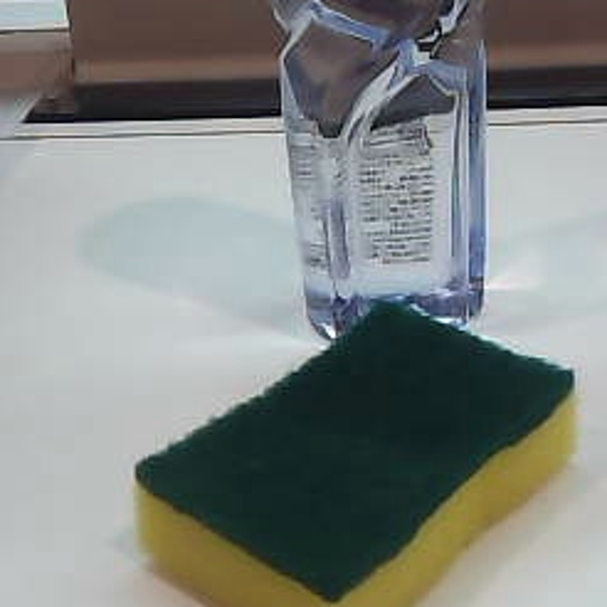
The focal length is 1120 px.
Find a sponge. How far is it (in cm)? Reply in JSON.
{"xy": [356, 474], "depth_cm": 28.2}
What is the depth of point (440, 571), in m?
0.285
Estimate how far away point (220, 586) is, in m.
0.276
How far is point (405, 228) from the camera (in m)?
0.345
